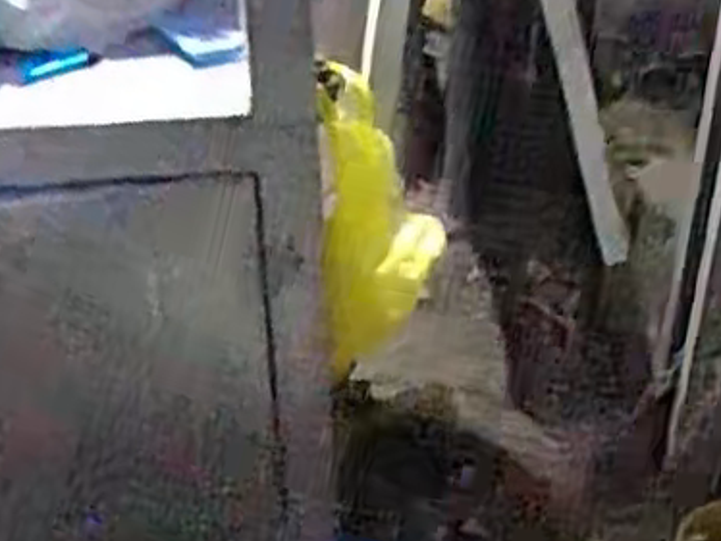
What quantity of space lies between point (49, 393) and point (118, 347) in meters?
0.10

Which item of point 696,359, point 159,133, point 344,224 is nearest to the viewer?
point 159,133

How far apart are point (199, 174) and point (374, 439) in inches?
27.94

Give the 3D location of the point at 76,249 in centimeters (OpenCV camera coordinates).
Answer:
(-27.8, -2.0, 118.8)

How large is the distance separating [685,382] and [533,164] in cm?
47.9

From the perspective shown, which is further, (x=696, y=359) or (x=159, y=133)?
(x=696, y=359)

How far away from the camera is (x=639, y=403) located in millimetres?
1876

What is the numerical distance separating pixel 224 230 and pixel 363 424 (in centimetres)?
62.6

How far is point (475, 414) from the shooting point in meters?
1.65

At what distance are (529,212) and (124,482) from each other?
1099 millimetres

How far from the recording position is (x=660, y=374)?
1.86m

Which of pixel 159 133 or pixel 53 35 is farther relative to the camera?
pixel 53 35

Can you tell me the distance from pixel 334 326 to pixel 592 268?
0.75 metres

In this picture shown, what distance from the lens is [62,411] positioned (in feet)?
4.25

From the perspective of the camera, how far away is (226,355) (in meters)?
1.26

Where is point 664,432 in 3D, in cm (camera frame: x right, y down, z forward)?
(47.1, 25.2, 188.0)

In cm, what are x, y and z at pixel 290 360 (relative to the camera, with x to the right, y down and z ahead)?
(-10.1, 13.1, 174.3)

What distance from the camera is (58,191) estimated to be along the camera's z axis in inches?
45.04

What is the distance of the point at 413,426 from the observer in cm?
168.1

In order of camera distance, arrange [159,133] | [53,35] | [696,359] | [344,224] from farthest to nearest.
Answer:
1. [696,359]
2. [344,224]
3. [53,35]
4. [159,133]

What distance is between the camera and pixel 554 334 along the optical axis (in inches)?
90.94

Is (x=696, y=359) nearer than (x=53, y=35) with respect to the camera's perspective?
No

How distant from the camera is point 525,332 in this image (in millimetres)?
2353
